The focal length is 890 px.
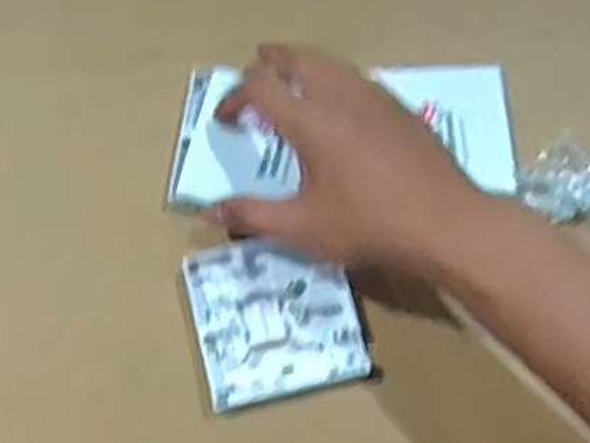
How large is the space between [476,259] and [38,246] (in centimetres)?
25.5

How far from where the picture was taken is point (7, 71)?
21.43 inches

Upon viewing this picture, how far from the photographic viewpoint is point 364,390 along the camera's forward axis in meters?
0.484

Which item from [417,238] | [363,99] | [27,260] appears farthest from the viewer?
[27,260]

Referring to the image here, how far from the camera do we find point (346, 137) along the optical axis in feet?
1.421

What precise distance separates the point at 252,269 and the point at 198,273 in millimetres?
31

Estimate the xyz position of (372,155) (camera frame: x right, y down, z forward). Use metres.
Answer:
(0.037, -0.032, 0.429)

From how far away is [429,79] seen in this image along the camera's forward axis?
1.765 feet

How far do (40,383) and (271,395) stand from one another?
0.131 metres

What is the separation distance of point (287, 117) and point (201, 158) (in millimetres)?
81

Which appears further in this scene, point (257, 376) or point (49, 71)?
point (49, 71)

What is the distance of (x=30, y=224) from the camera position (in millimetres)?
515

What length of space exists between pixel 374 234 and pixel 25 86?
250 millimetres

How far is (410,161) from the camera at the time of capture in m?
0.426

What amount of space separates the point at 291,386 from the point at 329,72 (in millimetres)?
170

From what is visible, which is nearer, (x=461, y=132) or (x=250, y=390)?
(x=250, y=390)

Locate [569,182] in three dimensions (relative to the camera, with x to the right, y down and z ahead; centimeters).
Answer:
(15.7, -2.3, 51.8)

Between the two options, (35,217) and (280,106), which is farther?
(35,217)

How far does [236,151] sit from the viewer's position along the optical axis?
0.510m

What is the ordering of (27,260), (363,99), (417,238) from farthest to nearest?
(27,260) > (363,99) > (417,238)

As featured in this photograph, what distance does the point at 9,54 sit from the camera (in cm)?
54.9

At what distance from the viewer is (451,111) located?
1.742ft

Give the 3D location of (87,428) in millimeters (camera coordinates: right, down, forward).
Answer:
(-114, 114, 487)
